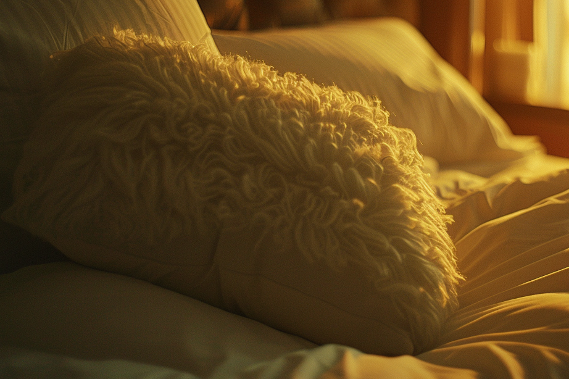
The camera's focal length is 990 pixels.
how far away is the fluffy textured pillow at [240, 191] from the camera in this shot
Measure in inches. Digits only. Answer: 43.6
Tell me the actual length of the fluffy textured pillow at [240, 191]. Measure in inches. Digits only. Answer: 19.9
